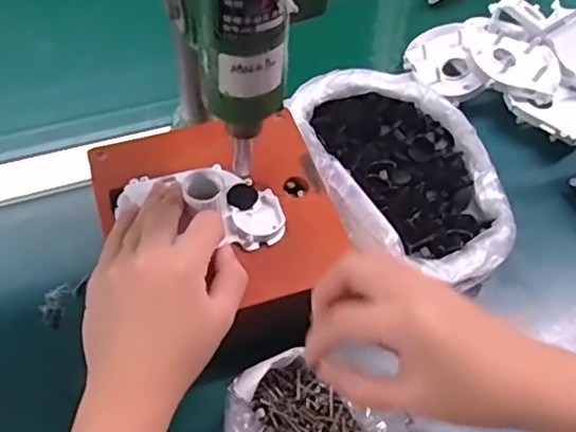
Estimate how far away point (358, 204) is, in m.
0.45
